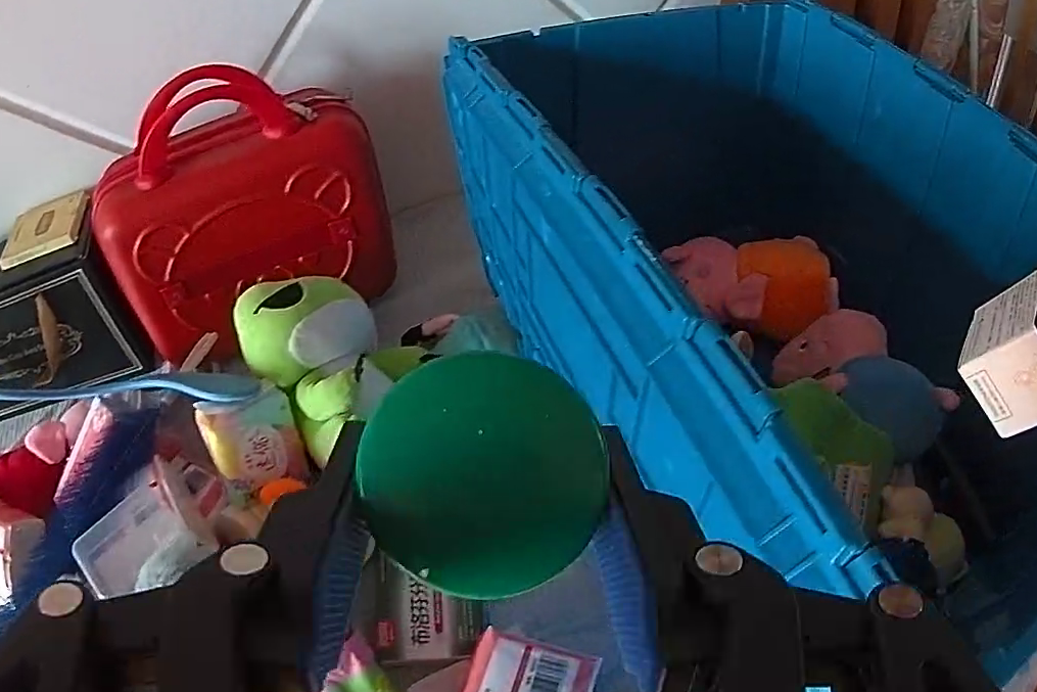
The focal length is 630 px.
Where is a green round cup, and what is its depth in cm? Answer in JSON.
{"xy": [481, 459], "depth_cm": 9.3}
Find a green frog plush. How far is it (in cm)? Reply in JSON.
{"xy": [313, 334], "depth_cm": 49.7}
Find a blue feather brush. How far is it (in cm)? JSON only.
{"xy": [66, 509], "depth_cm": 40.8}
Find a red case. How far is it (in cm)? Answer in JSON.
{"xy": [240, 224], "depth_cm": 57.3}
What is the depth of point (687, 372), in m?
0.253
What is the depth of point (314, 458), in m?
0.498
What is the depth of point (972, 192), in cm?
41.8
